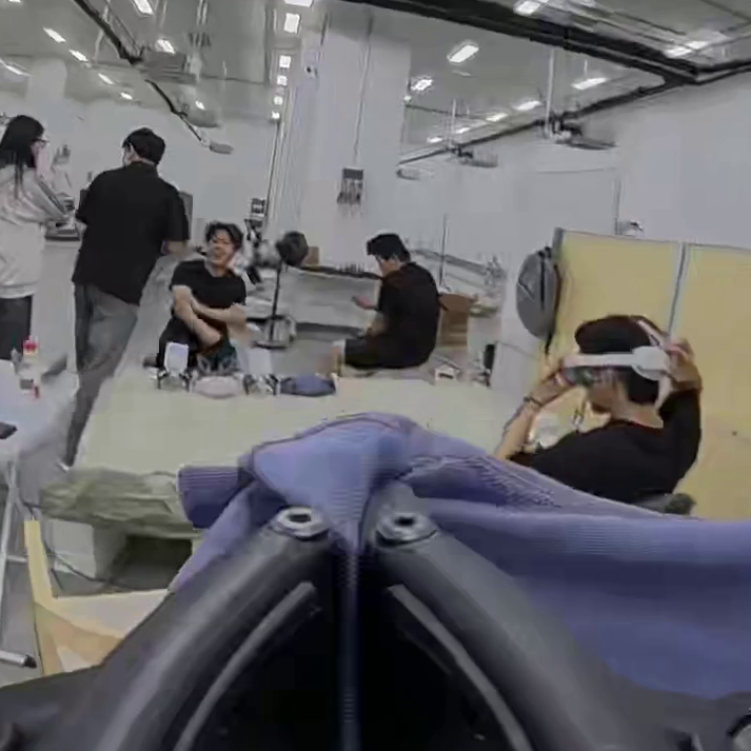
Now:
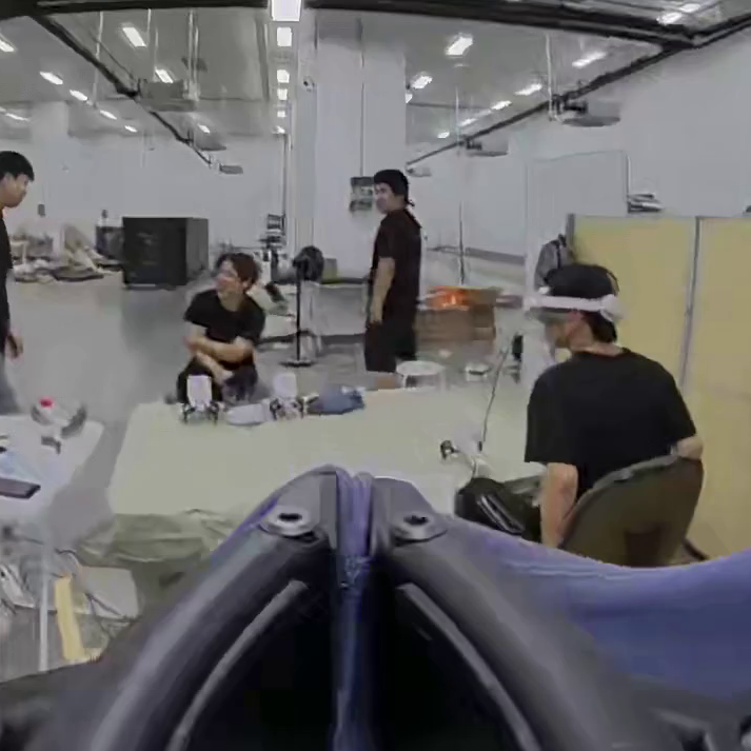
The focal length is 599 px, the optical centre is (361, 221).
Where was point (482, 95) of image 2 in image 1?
[479, 106]
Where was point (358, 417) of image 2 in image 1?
[331, 402]
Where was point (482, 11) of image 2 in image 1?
[492, 21]
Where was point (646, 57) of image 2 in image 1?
[647, 87]
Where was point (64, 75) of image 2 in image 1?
[67, 33]
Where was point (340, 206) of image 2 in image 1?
[329, 197]
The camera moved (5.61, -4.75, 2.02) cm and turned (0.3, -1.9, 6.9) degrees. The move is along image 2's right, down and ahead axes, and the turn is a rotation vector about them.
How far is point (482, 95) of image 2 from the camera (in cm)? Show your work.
Match in image 1: (479, 106)
Lens distortion: small
Without the rotation = (479, 106) rotated by (-0.3, 1.9, -6.9) degrees = (485, 94)
Parallax in x = 485 - 482 = 3 px, too small to triangulate
Depth ~ 811.4 cm
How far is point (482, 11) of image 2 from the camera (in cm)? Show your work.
Match in image 1: (492, 21)
Lens distortion: too large to triangulate
Depth ~ 615.1 cm
